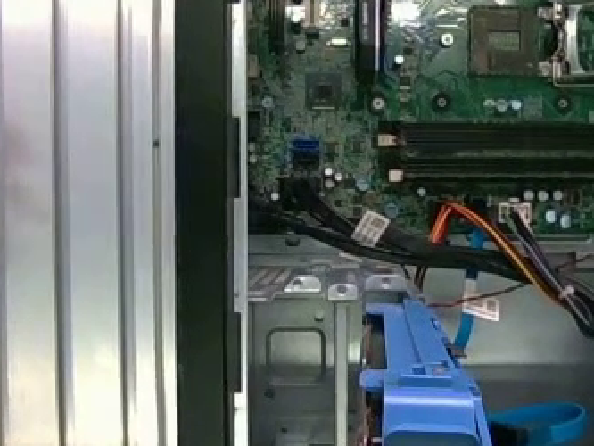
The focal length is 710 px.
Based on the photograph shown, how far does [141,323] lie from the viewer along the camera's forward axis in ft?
1.493

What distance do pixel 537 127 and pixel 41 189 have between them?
309 millimetres

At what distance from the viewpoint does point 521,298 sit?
44.2cm

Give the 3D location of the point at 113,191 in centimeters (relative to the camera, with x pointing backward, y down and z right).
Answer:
(-45.6, -2.0, -11.3)

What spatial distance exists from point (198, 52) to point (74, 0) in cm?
22.1

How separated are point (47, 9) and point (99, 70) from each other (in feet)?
0.163

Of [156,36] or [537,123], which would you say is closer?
[537,123]

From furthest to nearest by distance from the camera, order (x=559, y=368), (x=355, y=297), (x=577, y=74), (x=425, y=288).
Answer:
(x=559, y=368)
(x=577, y=74)
(x=425, y=288)
(x=355, y=297)

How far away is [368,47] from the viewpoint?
357 millimetres

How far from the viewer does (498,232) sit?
1.235 feet

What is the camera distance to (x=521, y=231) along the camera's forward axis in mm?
384

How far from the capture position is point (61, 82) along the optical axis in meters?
0.456

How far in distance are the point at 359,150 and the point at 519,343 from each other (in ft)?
0.529

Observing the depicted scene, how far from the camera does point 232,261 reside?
28.1cm

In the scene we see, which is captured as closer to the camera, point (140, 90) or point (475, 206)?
point (475, 206)

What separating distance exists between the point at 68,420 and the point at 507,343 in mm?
282

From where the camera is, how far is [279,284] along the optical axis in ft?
1.104

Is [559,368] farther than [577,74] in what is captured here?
Yes

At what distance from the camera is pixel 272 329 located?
1.468 feet

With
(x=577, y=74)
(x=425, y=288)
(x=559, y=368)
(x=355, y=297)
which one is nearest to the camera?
(x=355, y=297)

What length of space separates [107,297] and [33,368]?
6.5 cm

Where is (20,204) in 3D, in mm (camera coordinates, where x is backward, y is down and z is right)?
(-460, -12, -171)

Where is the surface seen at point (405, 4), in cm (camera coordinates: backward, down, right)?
(-42.4, -13.3, 6.6)
